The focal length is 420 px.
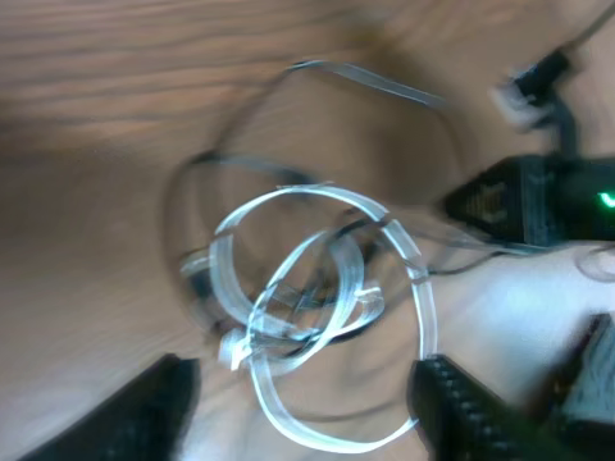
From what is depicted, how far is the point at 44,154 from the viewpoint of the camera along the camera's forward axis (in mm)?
239

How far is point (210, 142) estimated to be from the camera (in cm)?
29.9

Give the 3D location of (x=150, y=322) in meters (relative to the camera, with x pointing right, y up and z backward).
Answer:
(-0.094, -0.055, -0.249)

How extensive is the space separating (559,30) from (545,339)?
1.785ft

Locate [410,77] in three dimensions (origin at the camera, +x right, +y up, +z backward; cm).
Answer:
(11.0, 16.4, -44.6)

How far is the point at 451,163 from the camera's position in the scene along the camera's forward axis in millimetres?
447

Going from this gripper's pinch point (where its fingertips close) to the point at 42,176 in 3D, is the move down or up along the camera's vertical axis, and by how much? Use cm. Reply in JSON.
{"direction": "up", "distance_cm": 6.5}

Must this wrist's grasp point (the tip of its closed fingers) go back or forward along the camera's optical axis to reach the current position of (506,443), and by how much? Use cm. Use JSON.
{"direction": "back", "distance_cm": 3.7}

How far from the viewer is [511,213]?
264mm

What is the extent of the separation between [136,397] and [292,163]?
0.276m

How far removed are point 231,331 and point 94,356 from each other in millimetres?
82

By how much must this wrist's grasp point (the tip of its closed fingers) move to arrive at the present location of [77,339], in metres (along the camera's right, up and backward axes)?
(-0.125, -0.026, -0.131)

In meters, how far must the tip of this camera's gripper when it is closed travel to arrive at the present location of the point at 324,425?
0.225

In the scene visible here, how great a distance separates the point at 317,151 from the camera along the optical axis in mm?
350

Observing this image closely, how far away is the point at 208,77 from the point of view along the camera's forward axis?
311 millimetres

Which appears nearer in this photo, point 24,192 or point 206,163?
point 24,192

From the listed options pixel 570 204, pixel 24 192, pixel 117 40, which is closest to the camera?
pixel 24 192

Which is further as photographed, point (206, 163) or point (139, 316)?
point (206, 163)

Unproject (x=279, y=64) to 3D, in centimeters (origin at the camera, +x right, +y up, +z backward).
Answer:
(-2.3, 14.0, -35.1)

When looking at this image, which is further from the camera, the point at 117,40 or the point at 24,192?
the point at 117,40

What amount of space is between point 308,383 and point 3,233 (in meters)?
0.209

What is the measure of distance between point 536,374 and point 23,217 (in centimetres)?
47.8

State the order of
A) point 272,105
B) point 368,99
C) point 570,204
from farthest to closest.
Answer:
point 368,99
point 272,105
point 570,204

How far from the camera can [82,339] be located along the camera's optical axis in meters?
0.228

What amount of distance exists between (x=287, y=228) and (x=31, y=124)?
176 millimetres

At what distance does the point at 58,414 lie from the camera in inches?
8.41

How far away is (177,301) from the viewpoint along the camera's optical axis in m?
0.260
